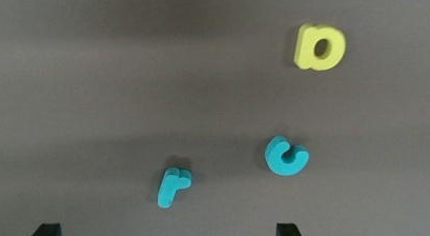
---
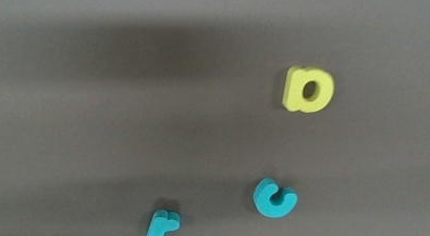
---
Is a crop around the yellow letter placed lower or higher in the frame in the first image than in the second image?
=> higher
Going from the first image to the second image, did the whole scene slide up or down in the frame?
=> down
